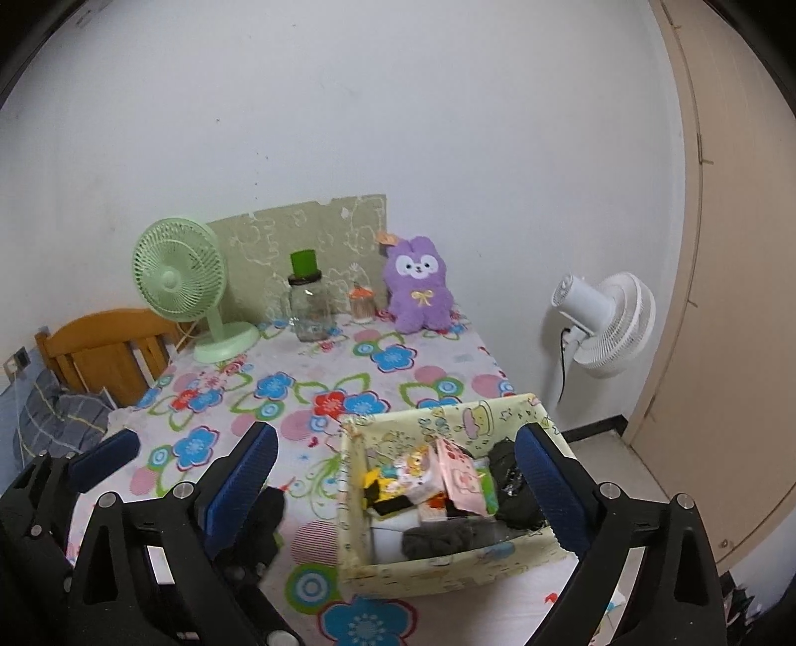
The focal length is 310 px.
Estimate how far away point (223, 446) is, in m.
0.374
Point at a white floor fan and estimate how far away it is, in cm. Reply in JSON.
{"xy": [602, 318], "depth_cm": 62.6}
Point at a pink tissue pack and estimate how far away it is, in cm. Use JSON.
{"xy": [459, 479], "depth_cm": 24.0}
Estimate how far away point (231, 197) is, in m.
0.600
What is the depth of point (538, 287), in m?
0.789
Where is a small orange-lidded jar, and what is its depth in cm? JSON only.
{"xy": [362, 303], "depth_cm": 67.3}
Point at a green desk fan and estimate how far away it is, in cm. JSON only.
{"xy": [183, 288], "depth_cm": 46.6}
